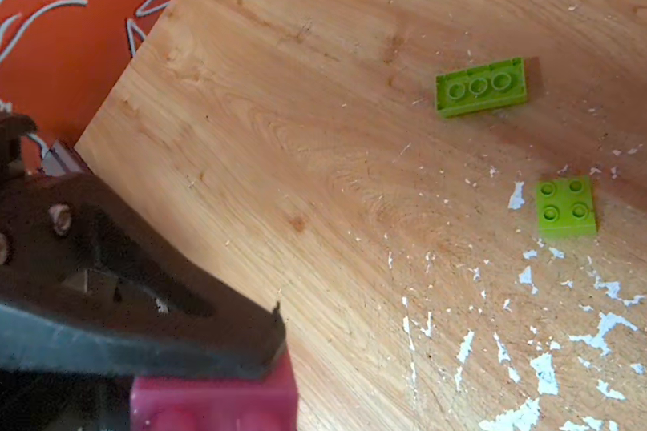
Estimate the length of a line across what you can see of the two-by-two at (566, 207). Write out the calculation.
Real size: about 3.6 cm
Edge pixels: (563, 178), (569, 237)
Apparent size = sqrt((569 - 563)^2 + (237 - 178)^2) = 59 px
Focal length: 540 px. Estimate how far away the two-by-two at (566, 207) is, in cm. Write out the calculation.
Distance from the camera = focal length * real size / apparent size = 540 * 3.6 / 59 = 32.9 cm
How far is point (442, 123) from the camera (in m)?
0.435
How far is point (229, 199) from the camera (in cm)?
53.5
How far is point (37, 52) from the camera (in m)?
0.683
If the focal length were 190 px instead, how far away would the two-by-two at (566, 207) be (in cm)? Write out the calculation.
Distance from the camera = focal length * real size / apparent size = 190 * 3.6 / 59 = 11.6 cm
